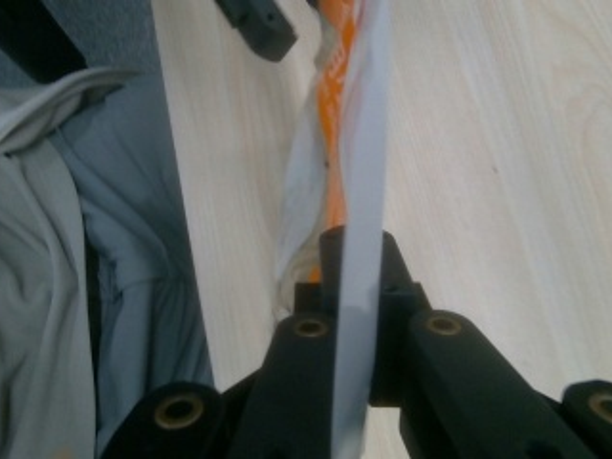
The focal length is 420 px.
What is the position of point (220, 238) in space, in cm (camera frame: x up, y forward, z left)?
(-0.5, 26.1, 5.3)

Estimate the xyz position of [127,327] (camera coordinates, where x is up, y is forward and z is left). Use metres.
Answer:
(-0.068, 0.289, 0.123)

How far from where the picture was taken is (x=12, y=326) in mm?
266

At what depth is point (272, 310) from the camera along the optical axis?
24.8 centimetres

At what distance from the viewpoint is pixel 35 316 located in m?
0.27

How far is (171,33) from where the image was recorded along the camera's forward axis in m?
0.29

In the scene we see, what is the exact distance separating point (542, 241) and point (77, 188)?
0.32 m

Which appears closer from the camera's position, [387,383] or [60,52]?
[387,383]

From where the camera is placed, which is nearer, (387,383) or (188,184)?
(387,383)

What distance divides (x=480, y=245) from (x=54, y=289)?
0.904ft

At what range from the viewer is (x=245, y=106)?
0.904ft

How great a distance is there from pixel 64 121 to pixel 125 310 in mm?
178

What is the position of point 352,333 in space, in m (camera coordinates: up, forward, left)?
(-0.019, 0.074, -0.008)

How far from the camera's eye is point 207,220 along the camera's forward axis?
0.27 m

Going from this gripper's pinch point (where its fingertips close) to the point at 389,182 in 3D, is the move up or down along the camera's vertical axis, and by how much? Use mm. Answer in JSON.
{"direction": "up", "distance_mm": 35}

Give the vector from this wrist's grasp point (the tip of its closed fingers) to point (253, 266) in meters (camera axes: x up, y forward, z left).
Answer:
(-0.016, 0.143, 0.043)

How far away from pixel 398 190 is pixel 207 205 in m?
0.12

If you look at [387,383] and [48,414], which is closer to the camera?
[387,383]

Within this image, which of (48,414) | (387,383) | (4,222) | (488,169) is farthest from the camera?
(4,222)

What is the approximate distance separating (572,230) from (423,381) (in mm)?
219

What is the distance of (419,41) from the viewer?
0.27 m

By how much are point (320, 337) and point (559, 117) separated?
0.807ft

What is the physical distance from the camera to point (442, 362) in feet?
0.20

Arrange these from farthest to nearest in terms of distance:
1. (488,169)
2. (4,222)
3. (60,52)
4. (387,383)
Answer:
1. (60,52)
2. (4,222)
3. (488,169)
4. (387,383)

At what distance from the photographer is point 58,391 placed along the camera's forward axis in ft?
0.90

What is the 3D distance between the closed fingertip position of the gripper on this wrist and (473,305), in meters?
0.15

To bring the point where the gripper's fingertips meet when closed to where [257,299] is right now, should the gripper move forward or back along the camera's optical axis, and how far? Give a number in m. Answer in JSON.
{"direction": "forward", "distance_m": 0.139}
